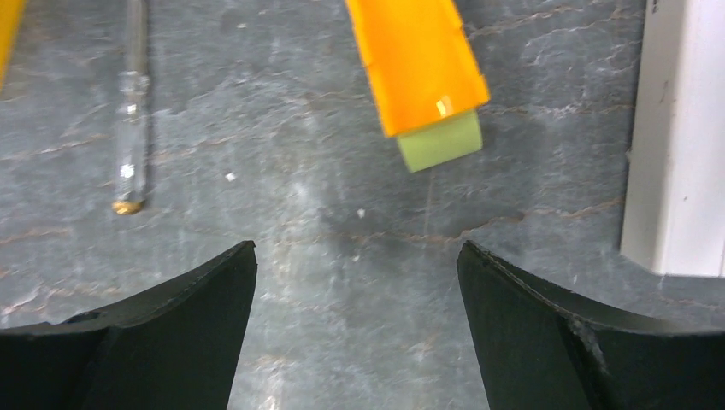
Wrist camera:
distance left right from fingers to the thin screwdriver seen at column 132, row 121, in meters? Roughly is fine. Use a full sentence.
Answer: Seen from the wrist camera, the thin screwdriver seen at column 132, row 121 is offset from the fingertips by 0.12m left.
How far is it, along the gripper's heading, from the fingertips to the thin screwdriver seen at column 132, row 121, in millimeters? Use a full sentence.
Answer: Measured along the approach axis, the fingertips are short of the thin screwdriver seen at column 132, row 121 by 80mm.
